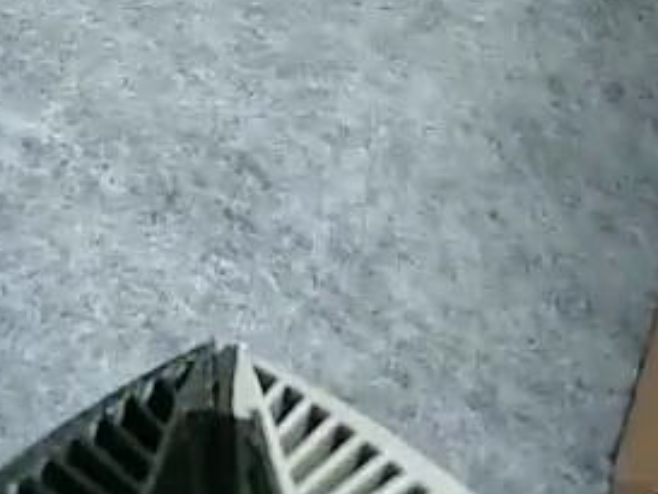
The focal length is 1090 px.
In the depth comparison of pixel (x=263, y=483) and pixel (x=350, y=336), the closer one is pixel (x=263, y=483).
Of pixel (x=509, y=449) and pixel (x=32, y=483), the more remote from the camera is pixel (x=509, y=449).
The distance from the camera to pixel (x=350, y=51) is 21.7 centimeters.
